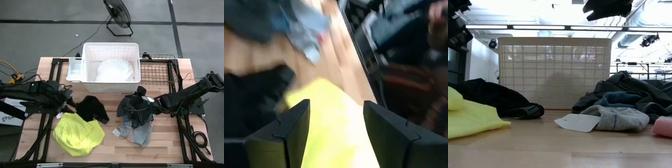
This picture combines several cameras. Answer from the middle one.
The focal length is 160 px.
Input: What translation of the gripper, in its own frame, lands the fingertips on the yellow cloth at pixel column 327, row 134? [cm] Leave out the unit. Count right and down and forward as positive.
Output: (-0.4, 11.2, 11.6)
